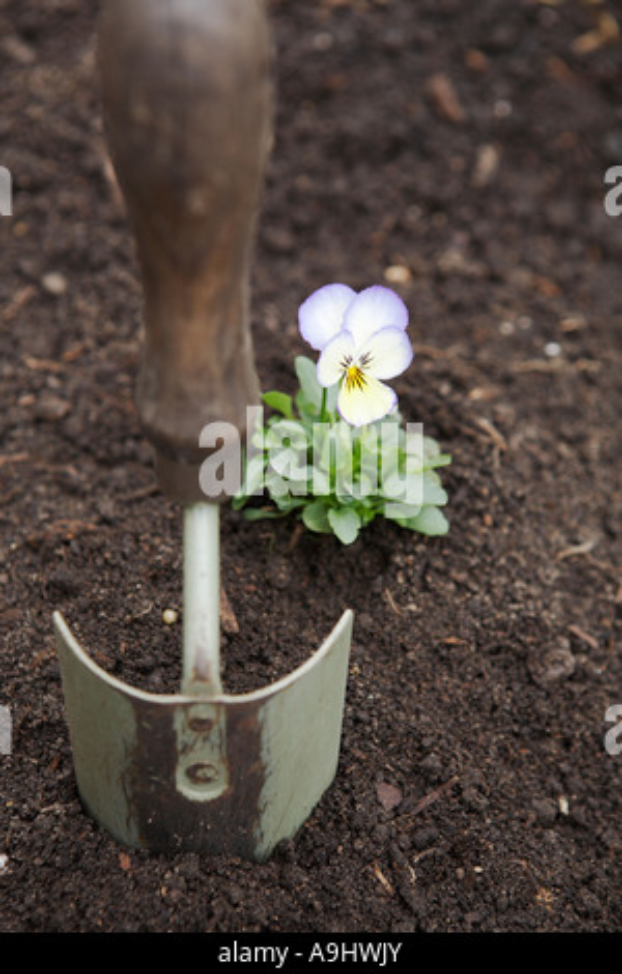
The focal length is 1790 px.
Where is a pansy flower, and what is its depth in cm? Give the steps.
Pixel: (357, 347)
Edges: (343, 284), (374, 421)
Size in the image = sqrt((374 - 343)**2 + (421 - 284)**2) = 140 px
True size ~ 4.3 cm
Distance from the camera = focal length * true size / size in the image = 1790 * 4.3 / 140 = 55.0 cm
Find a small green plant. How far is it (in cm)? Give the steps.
Pixel: (345, 427)
Edges: (341, 539), (353, 293)
Size in the image = sqrt((353 - 341)**2 + (539 - 293)**2) = 246 px
True size ~ 8.1 cm
Distance from the camera = focal length * true size / size in the image = 1790 * 8.1 / 246 = 58.9 cm
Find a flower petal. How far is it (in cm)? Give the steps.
Pixel: (324, 313)
Edges: (307, 340), (343, 284)
Size in the image = sqrt((343 - 307)**2 + (340 - 284)**2) = 67 px
True size ~ 2.0 cm
Distance from the camera = focal length * true size / size in the image = 1790 * 2.0 / 67 = 53.4 cm
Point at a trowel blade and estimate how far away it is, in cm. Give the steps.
Pixel: (206, 753)
Edges: (73, 759), (338, 749)
Size in the image = sqrt((338 - 73)**2 + (759 - 749)**2) = 265 px
True size ~ 7.7 cm
Distance from the camera = focal length * true size / size in the image = 1790 * 7.7 / 265 = 52.0 cm
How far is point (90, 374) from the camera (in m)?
0.68
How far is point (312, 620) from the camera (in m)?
0.59
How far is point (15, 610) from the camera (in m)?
0.59
